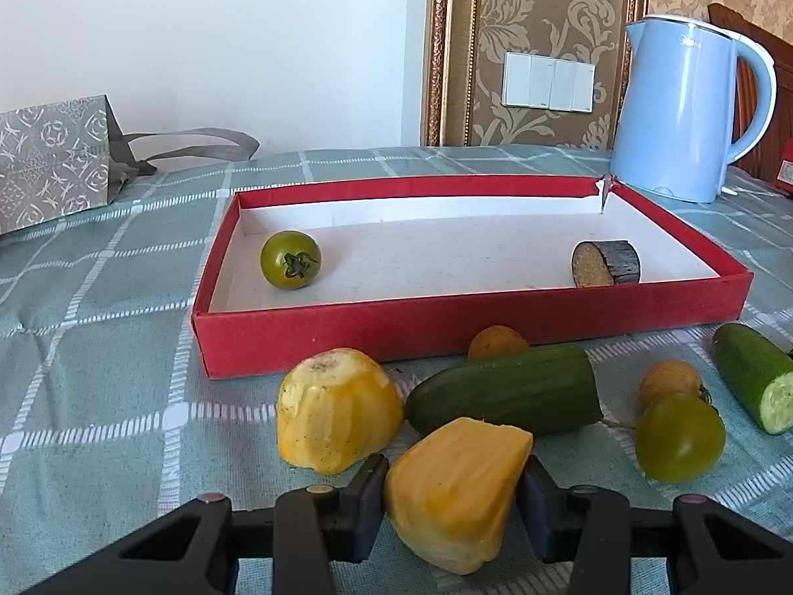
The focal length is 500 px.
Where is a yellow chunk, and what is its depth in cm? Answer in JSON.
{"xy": [448, 490], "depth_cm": 12.4}
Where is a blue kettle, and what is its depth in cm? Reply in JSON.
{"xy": [675, 148], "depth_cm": 51.7}
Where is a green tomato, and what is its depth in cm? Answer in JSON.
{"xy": [679, 443], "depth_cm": 16.1}
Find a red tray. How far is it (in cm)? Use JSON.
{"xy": [426, 261], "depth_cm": 31.3}
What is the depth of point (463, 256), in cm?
32.3
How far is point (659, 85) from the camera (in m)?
0.496
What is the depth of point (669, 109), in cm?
50.2
